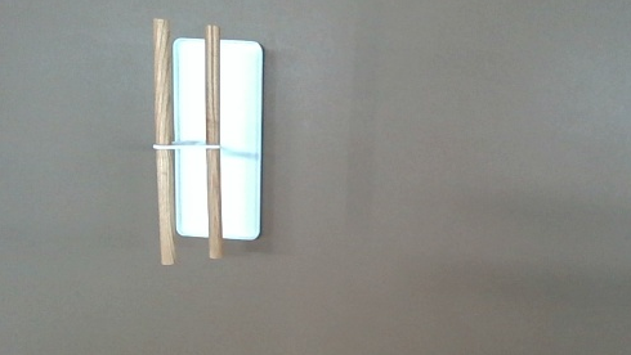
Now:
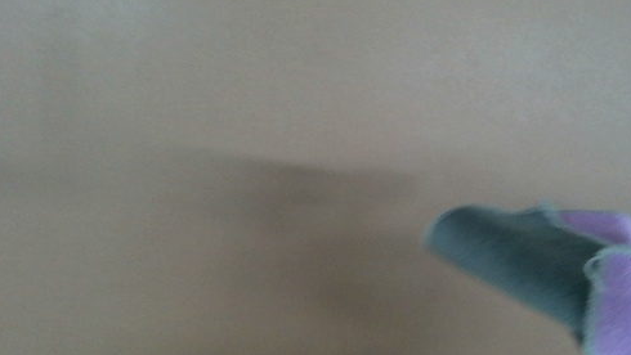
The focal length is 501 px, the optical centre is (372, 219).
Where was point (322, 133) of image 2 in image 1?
[577, 183]
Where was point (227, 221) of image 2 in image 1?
[495, 271]
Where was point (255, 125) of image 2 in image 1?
[517, 183]
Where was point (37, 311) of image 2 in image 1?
out of view
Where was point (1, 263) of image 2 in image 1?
[316, 318]
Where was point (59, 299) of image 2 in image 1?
[359, 347]
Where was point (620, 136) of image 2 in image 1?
out of view
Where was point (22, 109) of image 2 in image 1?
[333, 193]
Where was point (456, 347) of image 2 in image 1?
out of view
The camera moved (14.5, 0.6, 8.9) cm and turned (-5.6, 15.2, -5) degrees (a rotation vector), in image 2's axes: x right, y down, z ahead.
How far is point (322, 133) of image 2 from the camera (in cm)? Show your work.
Same point in image 1: (577, 183)
Lens distortion: small
Corrected for the turn = (577, 183) rotated by (5.6, -15.2, 5) degrees = (440, 149)
Parallax in x = 440 - 322 = 118 px
Pixels from centre = 440 - 372 = 68 px
Depth = (focal length * move right - pixels from centre * move ahead) / parallax = (501 * 14.5 - 68 * 8.9) / 118 = (7264.5 - 605.2) / 118 = 6659.3 / 118 = 56.4 cm
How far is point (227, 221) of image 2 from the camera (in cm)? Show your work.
Same point in image 1: (495, 271)
Lens distortion: small
Corrected for the turn = (495, 271) rotated by (5.6, -15.2, 5) degrees = (357, 225)
Parallax in x = 357 - 227 = 130 px
Pixels from centre = 357 - 372 = -15 px
Depth = (focal length * move right - pixels from centre * move ahead) / parallax = (501 * 14.5 - (-15) * 8.9) / 130 = (7264.5 - (-133.5)) / 130 = 7398 / 130 = 56.9 cm
